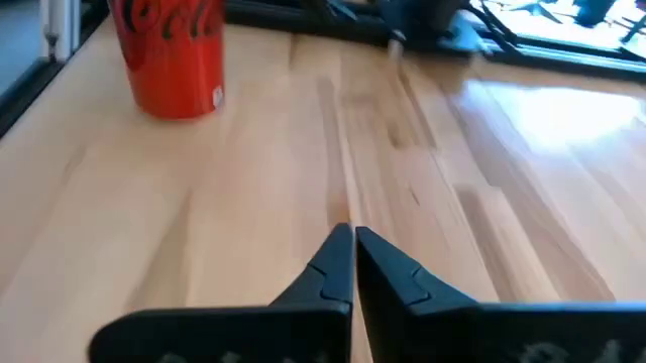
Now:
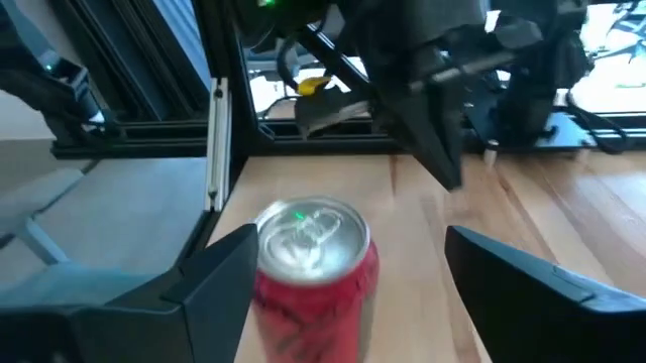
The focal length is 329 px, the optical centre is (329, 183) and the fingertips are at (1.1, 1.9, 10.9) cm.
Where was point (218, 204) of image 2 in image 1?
[61, 52]
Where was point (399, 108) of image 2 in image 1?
out of view
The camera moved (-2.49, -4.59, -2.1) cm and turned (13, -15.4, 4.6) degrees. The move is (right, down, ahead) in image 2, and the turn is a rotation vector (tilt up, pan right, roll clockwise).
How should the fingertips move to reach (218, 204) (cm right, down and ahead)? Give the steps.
Same point in image 1: (61, 52)
Lens distortion: small
Corrected for the turn = (61, 52) rotated by (-13, 15.4, -4.6) degrees = (188, 160)
Disparity in y = 160 - 204 = -44 px
Pixels from centre = 160 - 183 = -23 px
Depth = (focal length × move down - pixels from centre × move ahead) / disparity = (329 × (-4.59) - (-23) × (-2.1)) / (-44) = (-1510.11 - 48.3) / (-44) = -1558.41 / (-44) = 35.4 cm
Right of the camera = (x - centre x) × depth / focal length = (218 - 329) × 35.4 / 329 = -11.9 cm
Down from the camera = (y - centre y) × depth / focal length = (204 - 183) × 35.4 / 329 = 2.3 cm
From the fingertips = (right, down, depth) - fingertips = (-11.9, 2.3, 35.4) - (1.1, 1.9, 10.9) = (-13.0, 0.4, 24.5) cm
Between the fingers? no
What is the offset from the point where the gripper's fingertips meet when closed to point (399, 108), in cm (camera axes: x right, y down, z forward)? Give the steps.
Same point in image 1: out of view, so can't triangulate
Depth by eye ≈ 22.8 cm
Right of the camera = (x - centre x) × depth / focal length = (399 - 329) × 22.8 / 329 = 4.9 cm
Down from the camera = (y - centre y) × depth / focal length = (108 - 183) × 22.8 / 329 = -5.2 cm
From the fingertips = (right, down, depth) - fingertips = (4.9, -5.2, 22.8) - (1.1, 1.9, 10.9) = (3.8, -7.1, 11.9) cm
Between the fingers? no
